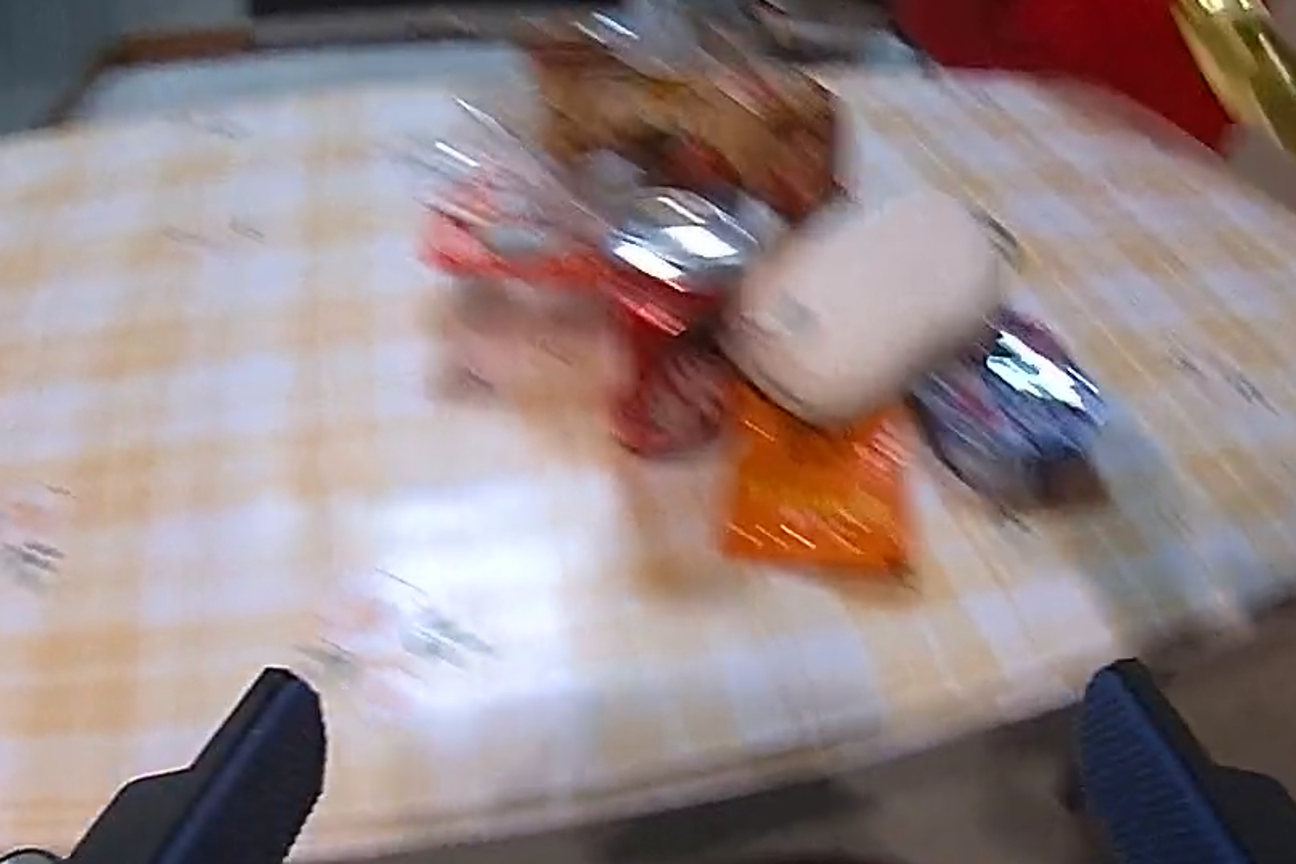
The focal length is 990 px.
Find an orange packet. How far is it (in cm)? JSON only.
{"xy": [811, 500], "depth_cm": 39.7}
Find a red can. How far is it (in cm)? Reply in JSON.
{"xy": [667, 257], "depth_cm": 37.0}
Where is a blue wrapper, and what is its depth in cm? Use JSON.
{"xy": [1022, 418], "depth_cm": 43.0}
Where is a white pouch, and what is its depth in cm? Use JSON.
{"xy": [861, 307], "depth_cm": 43.3}
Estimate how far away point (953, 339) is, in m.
0.445
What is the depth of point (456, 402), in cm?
43.9
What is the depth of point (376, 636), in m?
0.336
